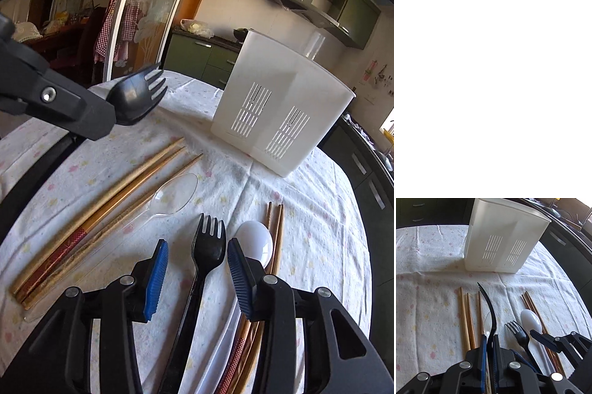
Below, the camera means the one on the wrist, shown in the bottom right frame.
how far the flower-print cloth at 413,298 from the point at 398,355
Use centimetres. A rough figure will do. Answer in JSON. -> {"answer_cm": 10}
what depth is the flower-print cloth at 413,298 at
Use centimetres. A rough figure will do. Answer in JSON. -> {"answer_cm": 21}
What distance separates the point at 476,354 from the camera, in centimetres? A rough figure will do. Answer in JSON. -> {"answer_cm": 9}
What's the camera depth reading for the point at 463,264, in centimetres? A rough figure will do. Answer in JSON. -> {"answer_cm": 30}
